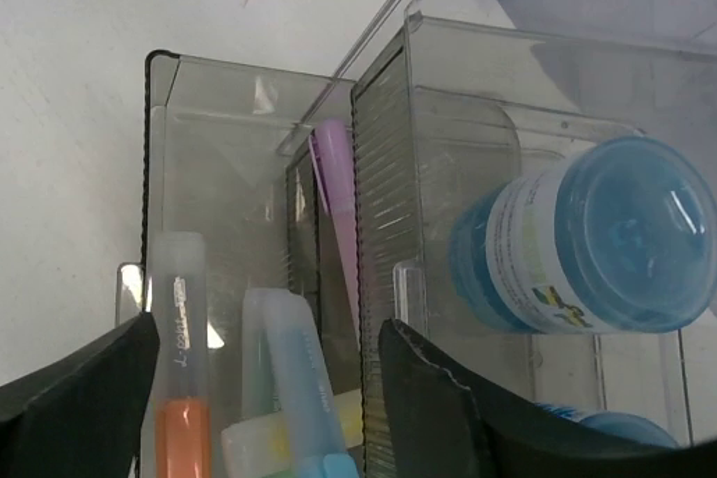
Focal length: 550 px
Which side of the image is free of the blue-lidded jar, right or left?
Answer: Left.
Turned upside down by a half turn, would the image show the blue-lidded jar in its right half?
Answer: No.
